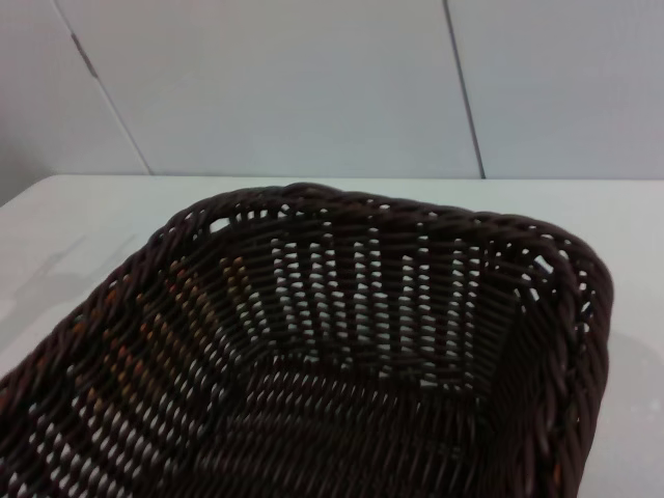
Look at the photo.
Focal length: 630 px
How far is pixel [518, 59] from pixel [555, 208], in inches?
The distance is about 3.7 inches.
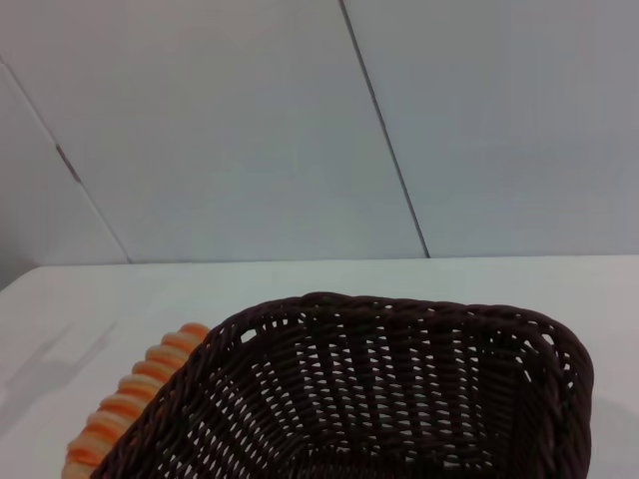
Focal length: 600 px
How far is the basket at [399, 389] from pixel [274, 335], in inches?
The distance is about 2.7 inches.
